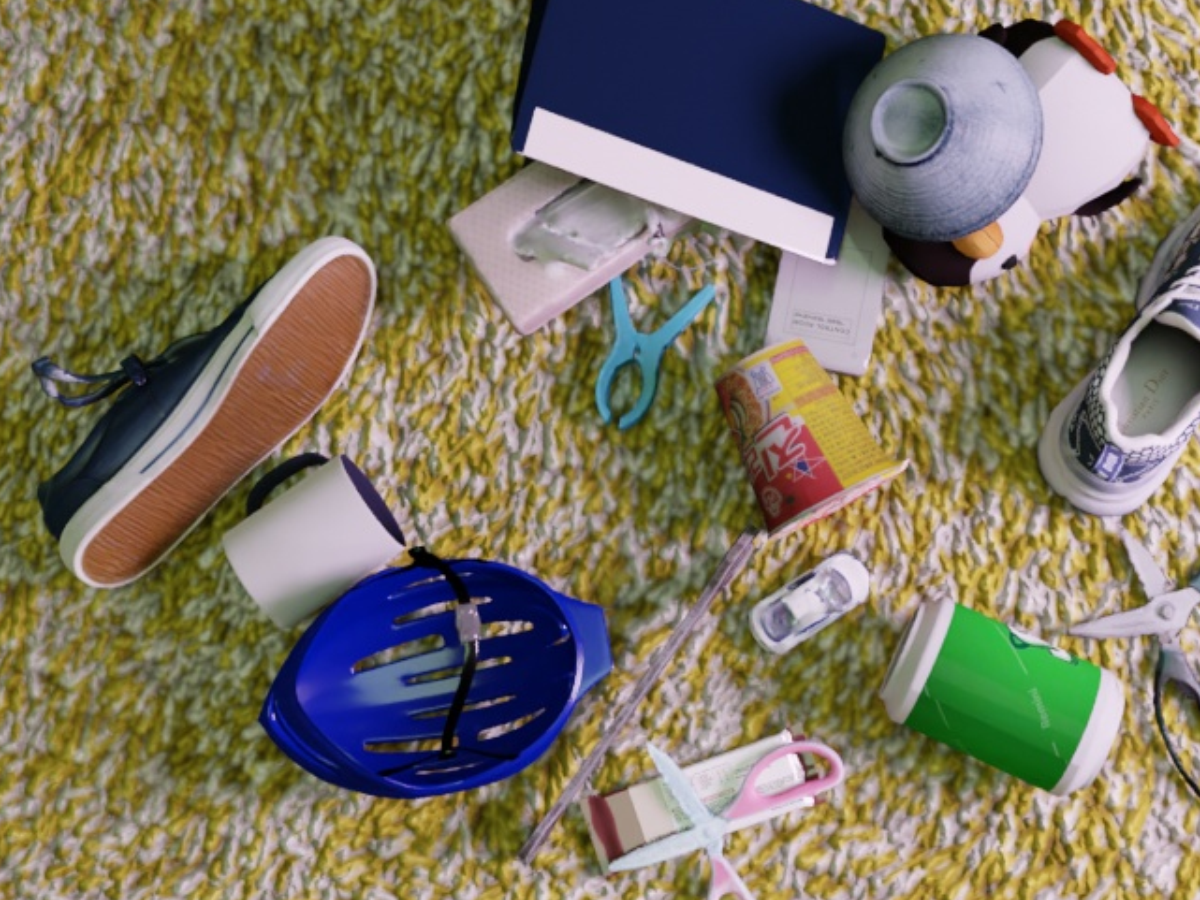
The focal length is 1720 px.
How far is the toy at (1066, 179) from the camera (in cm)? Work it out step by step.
Opposite edges: (890, 254), (1111, 55)
Actual size ≈ 20.1 cm
Size in pixels = sqrt((1111 - 890)^2 + (254 - 55)^2) = 297 px
Depth = focal length * actual size / size in pixels = 1720 * 20.1 / 297 = 116.4 cm
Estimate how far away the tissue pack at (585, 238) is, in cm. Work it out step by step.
Opposite edges: (516, 332), (689, 217)
Actual size ≈ 14.0 cm
Size in pixels = sqrt((689 - 516)^2 + (332 - 217)^2) = 208 px
Depth = focal length * actual size / size in pixels = 1720 * 14.0 / 208 = 115.8 cm
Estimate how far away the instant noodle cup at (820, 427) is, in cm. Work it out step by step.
Opposite edges: (762, 348), (841, 507)
Actual size ≈ 11.8 cm
Size in pixels = sqrt((841 - 762)^2 + (507 - 348)^2) = 178 px
Depth = focal length * actual size / size in pixels = 1720 * 11.8 / 178 = 114.0 cm
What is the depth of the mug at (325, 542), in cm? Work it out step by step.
Opposite edges: (238, 578), (374, 489)
Actual size ≈ 11.2 cm
Size in pixels = sqrt((374 - 238)^2 + (578 - 489)^2) = 163 px
Depth = focal length * actual size / size in pixels = 1720 * 11.2 / 163 = 118.2 cm
